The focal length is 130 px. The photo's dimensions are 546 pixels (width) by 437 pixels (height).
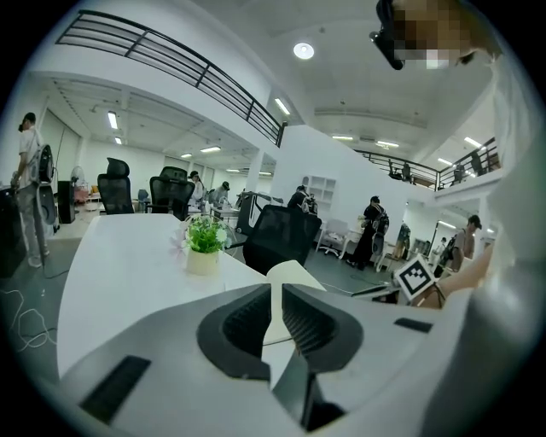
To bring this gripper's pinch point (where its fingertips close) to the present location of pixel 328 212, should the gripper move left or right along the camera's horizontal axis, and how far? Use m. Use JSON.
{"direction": "right", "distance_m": 1.400}

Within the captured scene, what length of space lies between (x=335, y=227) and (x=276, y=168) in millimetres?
2560

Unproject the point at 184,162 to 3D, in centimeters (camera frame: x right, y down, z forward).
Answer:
(-414.9, -260.9, 497.7)

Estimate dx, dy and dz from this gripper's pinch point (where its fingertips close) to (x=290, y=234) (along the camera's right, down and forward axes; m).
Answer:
(0.102, 0.052, 0.743)

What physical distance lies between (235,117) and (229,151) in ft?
6.54

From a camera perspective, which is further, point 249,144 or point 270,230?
point 249,144

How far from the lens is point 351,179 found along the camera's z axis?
9.481 feet

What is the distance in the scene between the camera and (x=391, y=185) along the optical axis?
2498 mm

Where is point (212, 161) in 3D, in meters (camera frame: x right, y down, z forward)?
(-2.697, -2.479, 4.995)

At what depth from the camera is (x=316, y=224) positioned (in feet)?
2.62

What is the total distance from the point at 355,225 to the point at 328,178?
136.5cm

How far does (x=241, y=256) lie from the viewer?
199.7 cm

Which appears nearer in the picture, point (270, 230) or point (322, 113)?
point (270, 230)

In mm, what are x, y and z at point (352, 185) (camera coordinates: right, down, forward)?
(1976, -831, 2880)

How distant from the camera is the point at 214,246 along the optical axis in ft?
1.22

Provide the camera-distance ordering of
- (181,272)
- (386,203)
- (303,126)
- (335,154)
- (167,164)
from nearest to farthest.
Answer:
(181,272), (386,203), (335,154), (303,126), (167,164)

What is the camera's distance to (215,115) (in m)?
2.04

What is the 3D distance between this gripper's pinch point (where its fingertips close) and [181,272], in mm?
415

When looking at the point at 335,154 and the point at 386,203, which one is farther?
the point at 335,154

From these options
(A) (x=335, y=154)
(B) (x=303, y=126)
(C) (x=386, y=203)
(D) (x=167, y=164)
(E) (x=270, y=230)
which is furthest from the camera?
(D) (x=167, y=164)

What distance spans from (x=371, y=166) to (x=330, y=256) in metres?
2.50

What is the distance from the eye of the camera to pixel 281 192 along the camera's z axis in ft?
12.73

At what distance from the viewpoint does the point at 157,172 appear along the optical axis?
167.52 inches

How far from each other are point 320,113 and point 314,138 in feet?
10.99

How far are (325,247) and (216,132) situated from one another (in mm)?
4274

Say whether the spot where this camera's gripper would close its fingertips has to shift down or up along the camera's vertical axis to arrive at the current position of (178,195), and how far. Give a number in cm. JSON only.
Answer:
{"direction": "up", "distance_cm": 33.2}

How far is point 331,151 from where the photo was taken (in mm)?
3076
